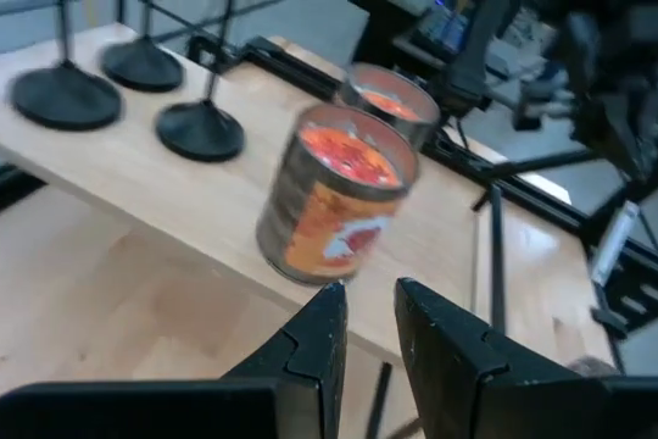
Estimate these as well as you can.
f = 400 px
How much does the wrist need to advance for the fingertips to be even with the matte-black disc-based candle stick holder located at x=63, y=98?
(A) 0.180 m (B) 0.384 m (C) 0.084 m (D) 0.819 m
A

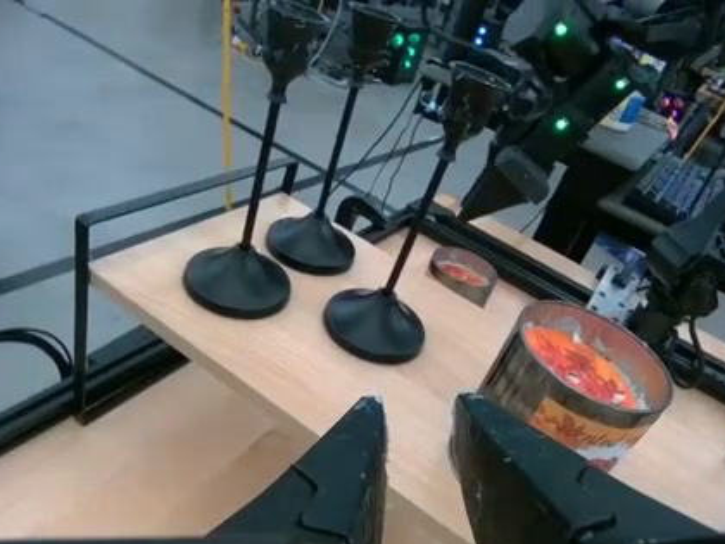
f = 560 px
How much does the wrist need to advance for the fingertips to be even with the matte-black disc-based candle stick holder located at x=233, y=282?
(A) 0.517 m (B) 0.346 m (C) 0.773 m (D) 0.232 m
D

